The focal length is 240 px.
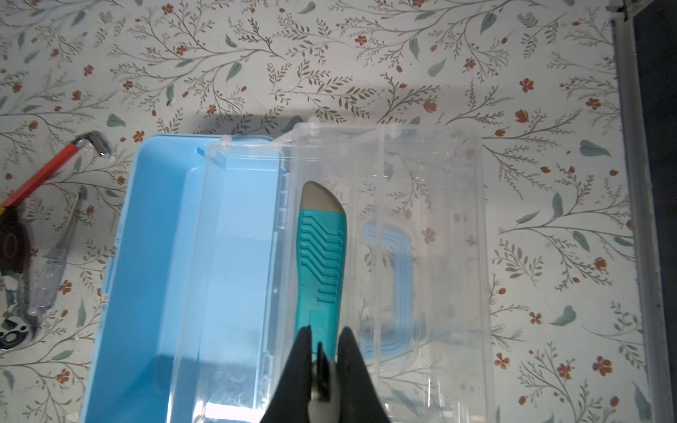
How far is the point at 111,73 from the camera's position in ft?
1.15

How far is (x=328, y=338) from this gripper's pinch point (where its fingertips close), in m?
0.06

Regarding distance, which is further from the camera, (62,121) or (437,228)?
(62,121)

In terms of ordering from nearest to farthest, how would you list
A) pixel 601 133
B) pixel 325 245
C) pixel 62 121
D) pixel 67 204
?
pixel 325 245 → pixel 601 133 → pixel 67 204 → pixel 62 121

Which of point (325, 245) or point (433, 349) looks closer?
point (325, 245)

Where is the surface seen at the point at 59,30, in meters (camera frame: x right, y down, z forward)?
(-0.422, -0.262, 0.374)

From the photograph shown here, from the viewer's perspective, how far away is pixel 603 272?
0.25 metres

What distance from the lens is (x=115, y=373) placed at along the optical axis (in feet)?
0.74

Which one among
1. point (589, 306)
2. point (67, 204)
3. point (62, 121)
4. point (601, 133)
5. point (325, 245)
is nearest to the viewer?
point (325, 245)

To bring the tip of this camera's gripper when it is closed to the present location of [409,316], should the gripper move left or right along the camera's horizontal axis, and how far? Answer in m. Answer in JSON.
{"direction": "right", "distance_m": 0.091}

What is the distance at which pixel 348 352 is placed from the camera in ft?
0.26

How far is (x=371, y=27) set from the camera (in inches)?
12.69

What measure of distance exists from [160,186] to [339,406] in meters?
0.29

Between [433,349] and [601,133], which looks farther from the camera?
[601,133]

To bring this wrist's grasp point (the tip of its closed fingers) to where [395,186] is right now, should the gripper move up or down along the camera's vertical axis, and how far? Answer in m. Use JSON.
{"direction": "up", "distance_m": 0.073}

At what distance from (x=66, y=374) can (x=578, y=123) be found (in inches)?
26.05

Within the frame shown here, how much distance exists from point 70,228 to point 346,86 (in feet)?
1.33

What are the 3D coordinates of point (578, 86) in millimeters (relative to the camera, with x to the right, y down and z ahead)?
(300, -134, 282)

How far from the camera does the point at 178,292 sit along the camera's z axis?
28.3cm

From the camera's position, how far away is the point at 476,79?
0.29 metres

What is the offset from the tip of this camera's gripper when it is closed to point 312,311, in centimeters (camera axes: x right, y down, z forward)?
(-0.7, 1.2, 5.5)

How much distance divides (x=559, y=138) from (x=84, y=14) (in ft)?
2.27

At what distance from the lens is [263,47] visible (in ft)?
1.09

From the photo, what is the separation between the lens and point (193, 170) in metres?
0.30

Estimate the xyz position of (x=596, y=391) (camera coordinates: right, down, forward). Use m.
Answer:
(0.261, 0.167, 0.229)

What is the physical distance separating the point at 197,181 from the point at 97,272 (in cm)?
16.6

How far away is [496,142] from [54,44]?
0.66 m
